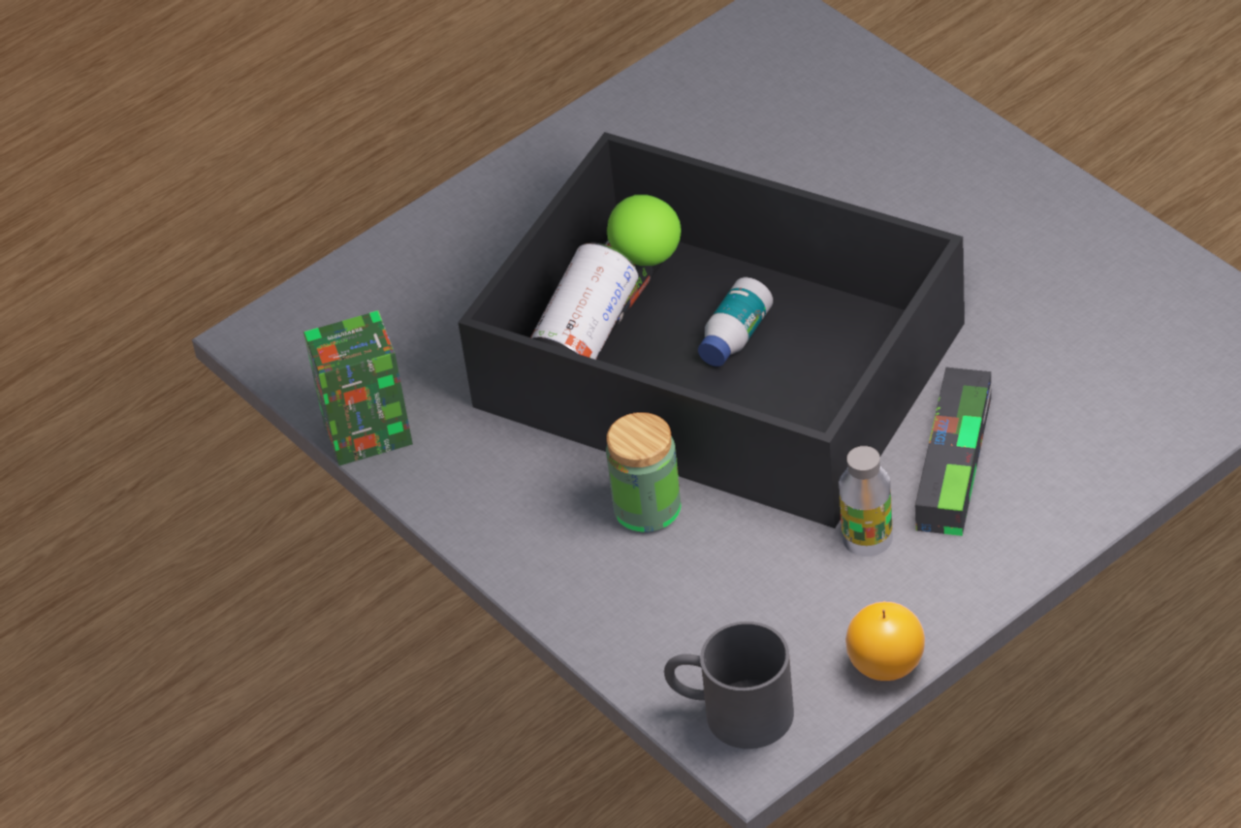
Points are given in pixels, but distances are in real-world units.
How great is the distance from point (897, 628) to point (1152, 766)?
2.662 feet

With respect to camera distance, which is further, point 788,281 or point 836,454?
point 788,281

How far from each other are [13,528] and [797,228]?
1.239 metres

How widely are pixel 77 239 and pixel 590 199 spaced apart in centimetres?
126.6

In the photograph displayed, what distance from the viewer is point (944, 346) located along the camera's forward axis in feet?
10.734

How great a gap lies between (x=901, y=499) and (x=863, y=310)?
25.8cm

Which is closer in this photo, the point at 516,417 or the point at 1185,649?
the point at 516,417

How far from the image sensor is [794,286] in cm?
336.2

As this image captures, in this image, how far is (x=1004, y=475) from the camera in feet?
10.374

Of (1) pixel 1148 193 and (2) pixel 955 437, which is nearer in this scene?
(2) pixel 955 437

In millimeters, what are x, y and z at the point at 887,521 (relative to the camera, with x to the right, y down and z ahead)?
(250, 100, 3085)

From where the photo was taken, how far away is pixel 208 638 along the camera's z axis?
3920mm

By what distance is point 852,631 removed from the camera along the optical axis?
2.976 m

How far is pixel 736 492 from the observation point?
3.170 metres

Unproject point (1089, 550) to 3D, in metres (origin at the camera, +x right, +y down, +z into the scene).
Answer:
(0.439, 0.127, 3.088)

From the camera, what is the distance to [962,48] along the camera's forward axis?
14.885 feet

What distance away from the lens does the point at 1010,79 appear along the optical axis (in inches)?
176.52

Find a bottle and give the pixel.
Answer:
[866,504]
